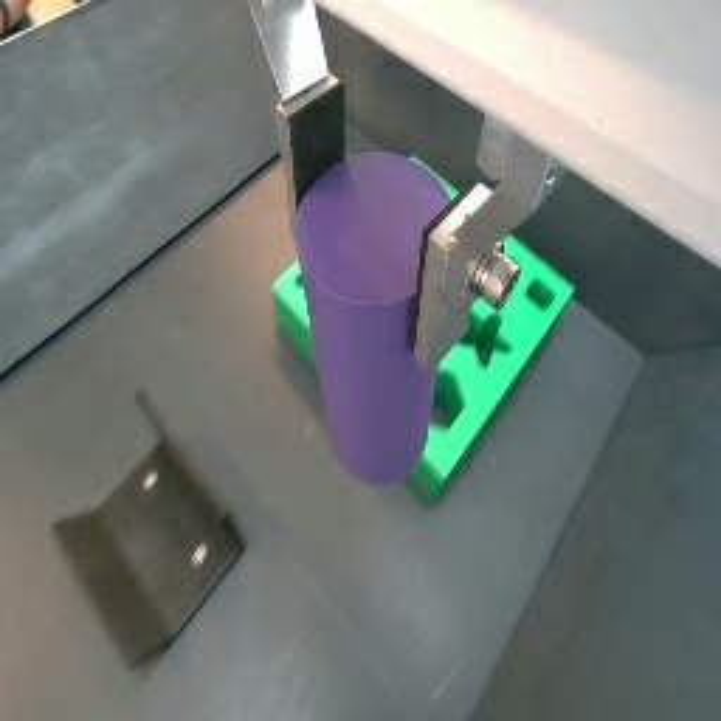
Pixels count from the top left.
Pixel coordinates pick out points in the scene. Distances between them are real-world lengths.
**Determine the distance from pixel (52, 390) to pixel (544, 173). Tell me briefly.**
Roughly 0.514 m.

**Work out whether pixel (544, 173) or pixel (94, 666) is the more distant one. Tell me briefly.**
Pixel (94, 666), by depth.

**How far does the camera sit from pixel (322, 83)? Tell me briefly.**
About 0.137 m from the camera.

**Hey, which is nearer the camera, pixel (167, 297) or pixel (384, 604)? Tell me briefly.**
pixel (384, 604)

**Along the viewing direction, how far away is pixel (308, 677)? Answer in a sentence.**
Its depth is about 0.355 m.

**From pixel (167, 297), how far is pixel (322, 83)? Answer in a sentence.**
They're about 0.426 m apart.

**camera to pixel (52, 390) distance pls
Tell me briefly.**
0.456 m, roughly.

